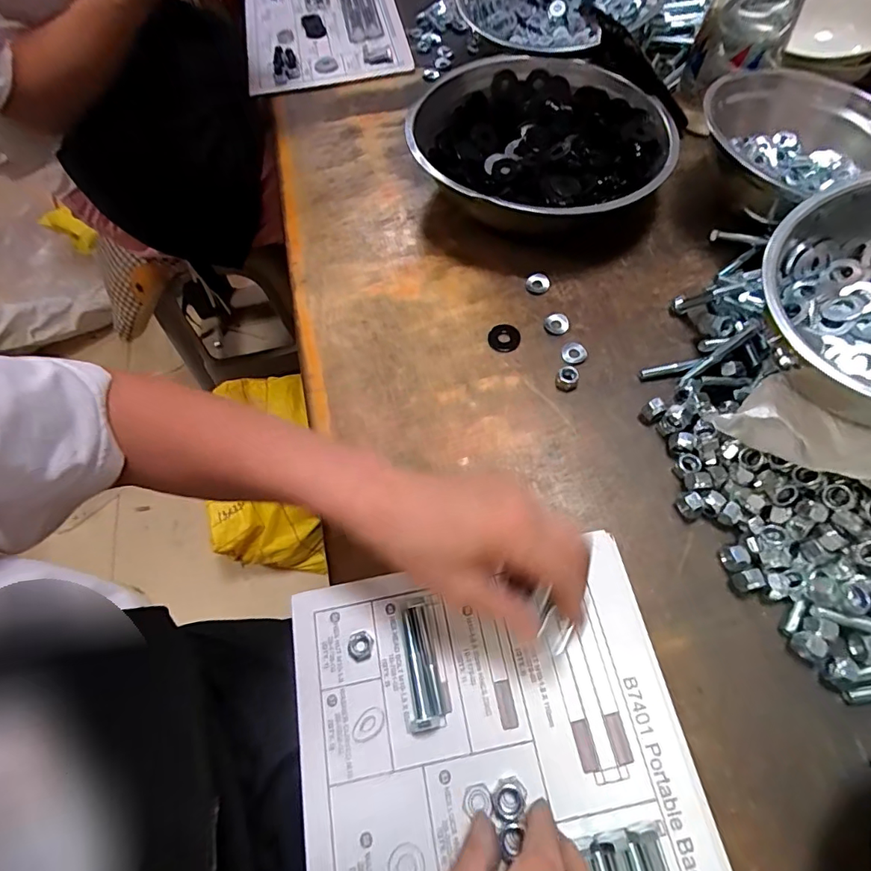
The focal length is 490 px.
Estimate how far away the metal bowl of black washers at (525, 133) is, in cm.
51.5
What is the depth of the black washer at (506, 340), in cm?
45.2
